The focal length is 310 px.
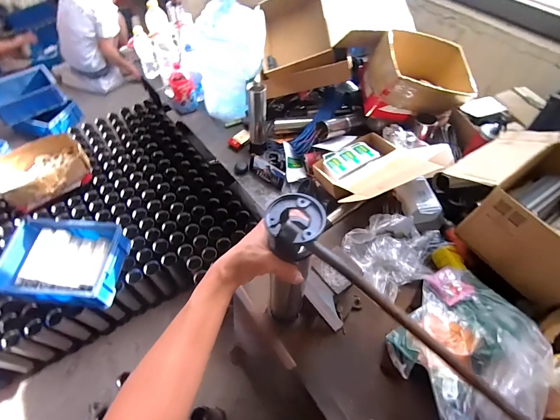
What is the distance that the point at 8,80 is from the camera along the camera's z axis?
2.07 m

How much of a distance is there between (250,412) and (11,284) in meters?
1.05

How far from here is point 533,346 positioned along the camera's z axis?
0.59 m

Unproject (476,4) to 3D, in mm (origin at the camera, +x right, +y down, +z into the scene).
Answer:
(851, -890, 1358)

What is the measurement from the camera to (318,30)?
1372 millimetres

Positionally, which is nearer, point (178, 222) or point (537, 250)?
point (537, 250)

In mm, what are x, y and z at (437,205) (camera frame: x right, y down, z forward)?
(461, -14, 936)

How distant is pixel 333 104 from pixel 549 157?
2.339 feet

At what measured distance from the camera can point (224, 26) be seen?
1.23 metres

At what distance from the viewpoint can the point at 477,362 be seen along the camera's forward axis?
2.224 ft

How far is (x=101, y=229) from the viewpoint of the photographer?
1.33 m

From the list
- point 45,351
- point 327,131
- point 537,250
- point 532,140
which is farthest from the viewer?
point 45,351

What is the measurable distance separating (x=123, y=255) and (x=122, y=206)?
343 millimetres

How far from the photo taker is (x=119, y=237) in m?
1.30

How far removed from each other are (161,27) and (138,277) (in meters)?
1.33

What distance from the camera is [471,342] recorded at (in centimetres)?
70.0

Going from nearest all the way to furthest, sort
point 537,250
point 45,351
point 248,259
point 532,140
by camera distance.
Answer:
point 248,259 → point 537,250 → point 532,140 → point 45,351

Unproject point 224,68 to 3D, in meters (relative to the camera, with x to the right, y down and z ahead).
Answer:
(-0.244, -0.615, 1.348)

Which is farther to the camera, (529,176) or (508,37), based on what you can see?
(508,37)

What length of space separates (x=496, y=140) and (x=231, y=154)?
900 mm

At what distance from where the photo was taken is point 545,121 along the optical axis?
0.91 m

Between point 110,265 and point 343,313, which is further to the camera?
point 110,265

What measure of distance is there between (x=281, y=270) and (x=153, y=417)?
213mm
